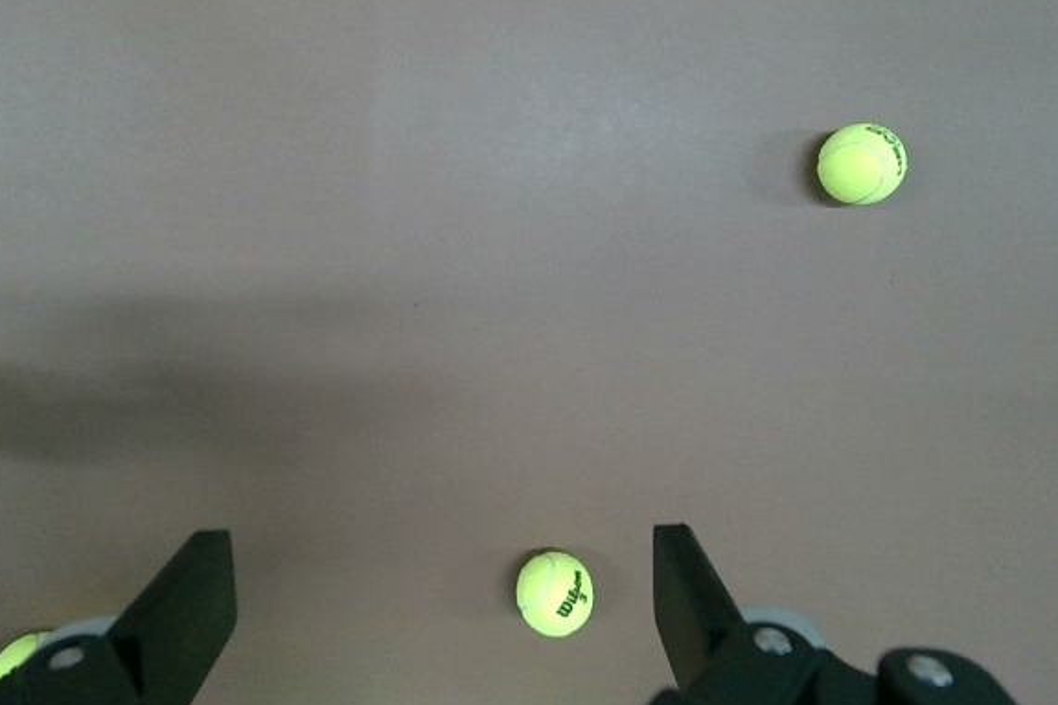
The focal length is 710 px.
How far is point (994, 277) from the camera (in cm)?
63.9
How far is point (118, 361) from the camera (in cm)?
62.3
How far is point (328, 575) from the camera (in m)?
0.655
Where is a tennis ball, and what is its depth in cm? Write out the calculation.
Location: (862, 159)
Edges: (862, 124), (862, 203)
Size in the image = 203 - 124 = 79 px
True size ≈ 6.4 cm
Distance = focal length · true size / size in the image = 710 · 6.4 / 79 = 57.5 cm
